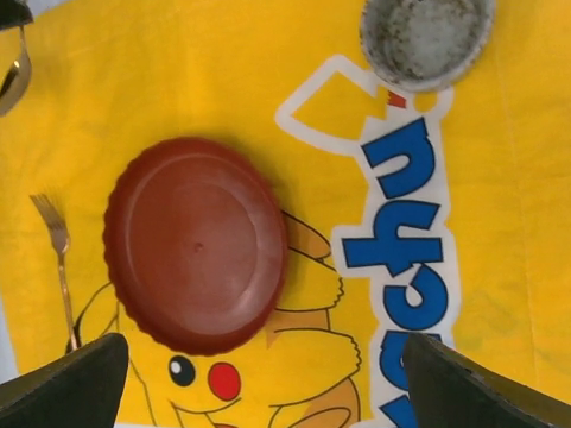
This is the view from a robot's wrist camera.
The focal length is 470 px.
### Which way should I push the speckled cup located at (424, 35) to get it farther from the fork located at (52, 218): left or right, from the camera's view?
right

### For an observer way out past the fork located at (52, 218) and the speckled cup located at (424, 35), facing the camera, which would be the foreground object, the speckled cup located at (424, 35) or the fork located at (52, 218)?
the fork

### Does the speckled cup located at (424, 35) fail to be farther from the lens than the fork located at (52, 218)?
yes

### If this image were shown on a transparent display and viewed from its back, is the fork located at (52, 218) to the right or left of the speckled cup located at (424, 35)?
right

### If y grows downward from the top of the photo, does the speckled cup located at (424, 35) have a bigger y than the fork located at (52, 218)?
no

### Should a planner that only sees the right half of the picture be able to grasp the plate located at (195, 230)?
no

